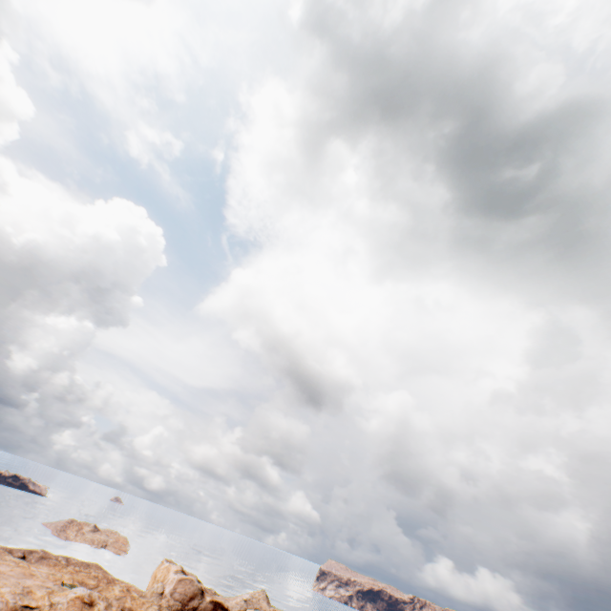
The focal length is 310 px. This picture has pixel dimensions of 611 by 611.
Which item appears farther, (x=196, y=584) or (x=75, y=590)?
(x=196, y=584)

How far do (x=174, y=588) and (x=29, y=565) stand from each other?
26.3 metres

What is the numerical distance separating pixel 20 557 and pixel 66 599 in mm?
23122

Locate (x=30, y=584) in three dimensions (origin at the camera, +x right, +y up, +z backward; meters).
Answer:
(-29.58, -29.99, -32.81)

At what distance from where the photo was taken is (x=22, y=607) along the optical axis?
28.6 meters

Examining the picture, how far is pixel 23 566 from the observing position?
122ft

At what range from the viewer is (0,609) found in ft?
88.1

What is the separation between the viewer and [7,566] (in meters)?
34.7

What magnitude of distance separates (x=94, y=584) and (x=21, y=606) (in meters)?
28.5

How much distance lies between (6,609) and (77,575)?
29.7m

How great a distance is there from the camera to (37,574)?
3672cm

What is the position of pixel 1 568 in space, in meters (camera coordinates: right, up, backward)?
(-33.50, -28.98, -33.66)

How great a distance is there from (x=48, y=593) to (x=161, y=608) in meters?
13.5

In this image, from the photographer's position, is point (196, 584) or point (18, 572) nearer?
point (18, 572)

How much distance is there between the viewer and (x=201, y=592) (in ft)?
183

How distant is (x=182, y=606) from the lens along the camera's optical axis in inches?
2077

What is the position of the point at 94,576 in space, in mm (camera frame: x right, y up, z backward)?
(-36262, -46622, -52625)

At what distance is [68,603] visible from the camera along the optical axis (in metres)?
31.2

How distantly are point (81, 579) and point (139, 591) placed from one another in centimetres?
1187

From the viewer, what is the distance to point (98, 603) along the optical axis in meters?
33.1
